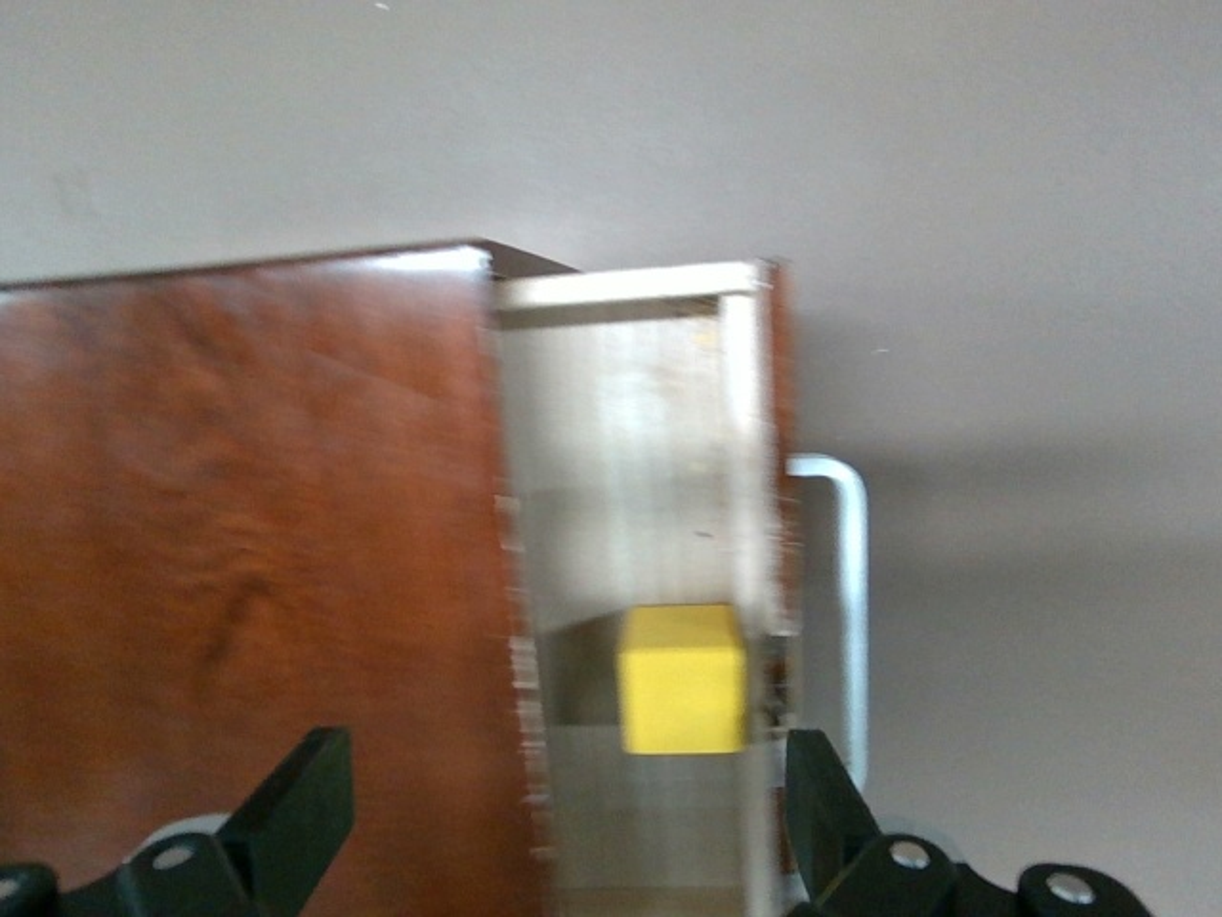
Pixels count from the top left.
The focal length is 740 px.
How much is the width of the yellow block?
The yellow block is roughly 53 mm across.
So which is further, the handle or the yellow block?
Looking at the handle and the yellow block, the one further back is the handle.
Between the handle @ column 850, row 583 and the yellow block @ column 680, row 660, what's the distance?
The handle @ column 850, row 583 and the yellow block @ column 680, row 660 are 198 mm apart.
